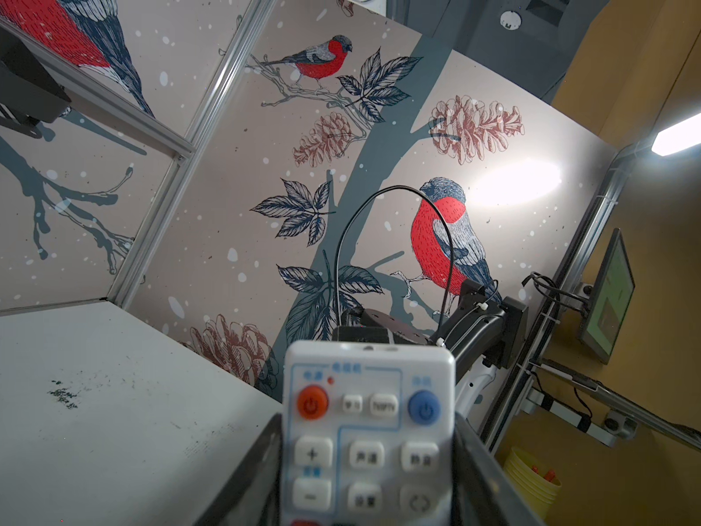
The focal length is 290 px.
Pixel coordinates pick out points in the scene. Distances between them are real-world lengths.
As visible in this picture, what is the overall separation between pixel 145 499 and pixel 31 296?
50.5 centimetres

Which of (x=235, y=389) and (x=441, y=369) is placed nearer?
(x=441, y=369)

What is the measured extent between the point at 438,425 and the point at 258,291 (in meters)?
0.768

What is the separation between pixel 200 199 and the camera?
816 mm

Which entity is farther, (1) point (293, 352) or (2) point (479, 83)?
(2) point (479, 83)

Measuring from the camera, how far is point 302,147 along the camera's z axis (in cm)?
78.1

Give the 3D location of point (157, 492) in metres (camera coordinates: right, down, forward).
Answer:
(-0.256, 0.284, 0.413)

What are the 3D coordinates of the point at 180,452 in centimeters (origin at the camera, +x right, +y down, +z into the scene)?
(-26.3, 27.6, 48.2)

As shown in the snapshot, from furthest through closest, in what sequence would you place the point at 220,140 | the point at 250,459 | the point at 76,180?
1. the point at 220,140
2. the point at 76,180
3. the point at 250,459

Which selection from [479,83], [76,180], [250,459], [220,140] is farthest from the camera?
[220,140]

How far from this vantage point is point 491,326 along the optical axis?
1.222 ft

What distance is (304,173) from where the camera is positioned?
0.780 meters

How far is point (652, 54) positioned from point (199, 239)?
1394 mm

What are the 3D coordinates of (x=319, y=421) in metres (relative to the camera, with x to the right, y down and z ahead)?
(-0.008, 0.040, 0.081)

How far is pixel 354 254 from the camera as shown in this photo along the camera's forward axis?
0.769 metres

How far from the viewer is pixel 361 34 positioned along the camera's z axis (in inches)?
29.90

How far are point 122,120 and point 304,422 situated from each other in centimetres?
78.5

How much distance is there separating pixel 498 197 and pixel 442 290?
0.861 ft

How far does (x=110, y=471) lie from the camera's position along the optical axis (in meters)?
0.409

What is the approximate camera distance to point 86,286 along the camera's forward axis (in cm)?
74.2

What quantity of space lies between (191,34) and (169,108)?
0.160 m

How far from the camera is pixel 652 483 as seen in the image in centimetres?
73.3

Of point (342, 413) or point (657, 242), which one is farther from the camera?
point (657, 242)
